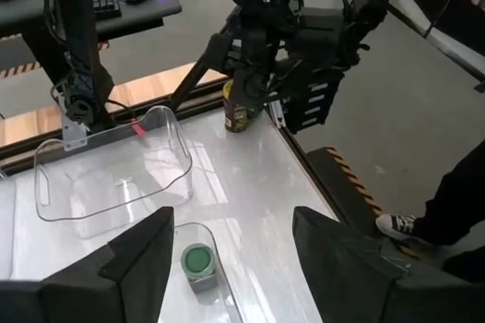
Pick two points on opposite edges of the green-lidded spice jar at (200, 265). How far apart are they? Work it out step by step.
True size ≈ 4.2 cm
Edges: (184, 272), (215, 261)
Apparent size = √((215 − 184)² + (272 − 261)²) = 33 px
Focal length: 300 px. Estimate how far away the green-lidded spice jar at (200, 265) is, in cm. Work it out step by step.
Depth = focal length × true size ÷ apparent size = 300 × 4.2 ÷ 33 = 38.2 cm
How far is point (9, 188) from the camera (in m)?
0.607
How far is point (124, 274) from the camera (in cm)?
6.1
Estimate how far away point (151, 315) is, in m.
0.080
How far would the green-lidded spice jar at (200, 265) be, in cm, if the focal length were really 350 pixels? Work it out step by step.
Depth = focal length × true size ÷ apparent size = 350 × 4.2 ÷ 33 = 44.5 cm
